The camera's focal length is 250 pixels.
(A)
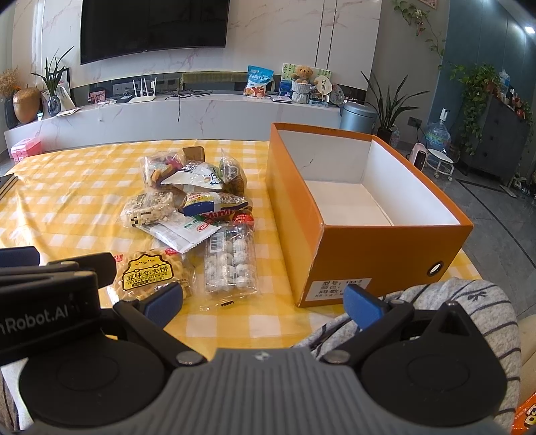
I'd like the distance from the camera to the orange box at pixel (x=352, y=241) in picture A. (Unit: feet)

around 0.7 ft

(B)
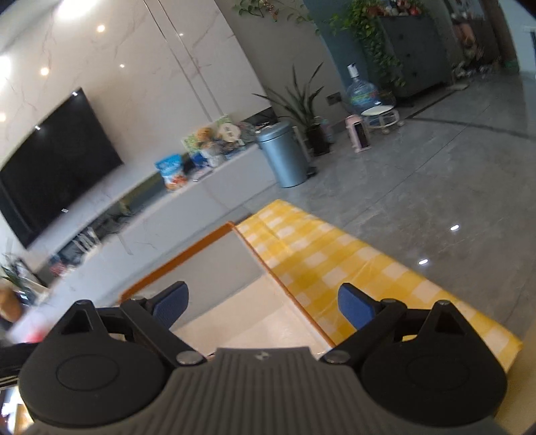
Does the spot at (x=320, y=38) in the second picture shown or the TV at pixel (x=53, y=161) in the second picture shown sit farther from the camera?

the spot at (x=320, y=38) in the second picture shown

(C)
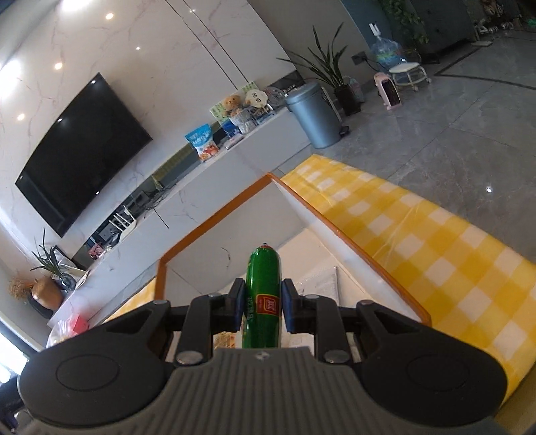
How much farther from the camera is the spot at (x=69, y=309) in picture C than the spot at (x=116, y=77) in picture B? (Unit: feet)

1.3 ft

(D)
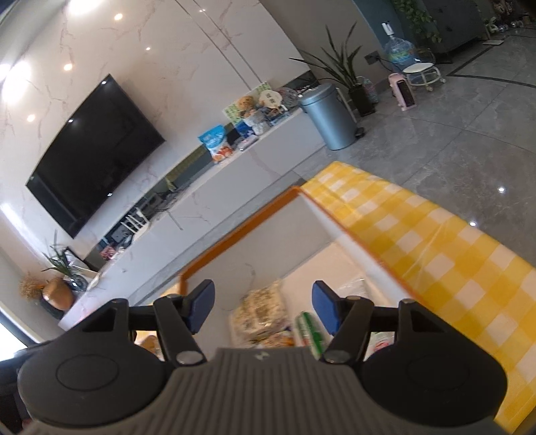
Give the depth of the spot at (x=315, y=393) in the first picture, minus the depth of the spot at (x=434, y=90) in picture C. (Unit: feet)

-3.9 ft

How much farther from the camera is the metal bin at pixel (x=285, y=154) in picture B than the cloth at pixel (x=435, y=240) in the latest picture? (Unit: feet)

4.0 ft

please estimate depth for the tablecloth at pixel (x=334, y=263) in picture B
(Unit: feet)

around 1.2 ft

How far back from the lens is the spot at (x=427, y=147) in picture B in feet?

around 4.1 ft

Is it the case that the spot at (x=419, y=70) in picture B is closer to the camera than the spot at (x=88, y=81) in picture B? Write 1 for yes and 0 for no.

0

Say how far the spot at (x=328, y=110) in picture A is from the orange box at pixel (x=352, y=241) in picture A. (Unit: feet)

around 5.4 ft

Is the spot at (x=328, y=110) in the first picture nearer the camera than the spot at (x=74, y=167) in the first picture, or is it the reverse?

the spot at (x=74, y=167) in the first picture

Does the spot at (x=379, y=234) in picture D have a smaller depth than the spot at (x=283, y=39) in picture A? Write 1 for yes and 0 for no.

1

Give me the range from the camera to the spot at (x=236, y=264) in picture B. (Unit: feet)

around 1.2 ft

